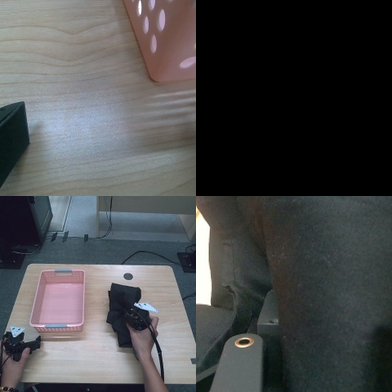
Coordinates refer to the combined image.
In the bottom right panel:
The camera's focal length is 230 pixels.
Input: How far is pixel (260, 347) from where the picture was taken in meters? Leave out the unit.
Output: 0.078
Input: How far into the scene is the black garment located at (340, 243), counting from the camera in meters? Leave out the unit.
Output: 0.057
Input: Pixel (296, 267) is how far from the camera in meters? Leave out the unit.
Output: 0.063
Input: Which one's nearer, pixel (292, 243) or pixel (207, 284)?
Output: pixel (292, 243)
Input: Distance from pixel (366, 352) to the black garment located at (340, 243) in meters? Leave out the unit.
Output: 0.028
Input: Distance of pixel (344, 320) from camera < 0.1m? Reply YES or NO.
Output: YES
Input: Pixel (293, 254) is how far from the camera in meters? Leave out the unit.
Output: 0.064
Input: What distance is pixel (366, 352) from the camera at in meters? Leave out the unit.
Output: 0.056
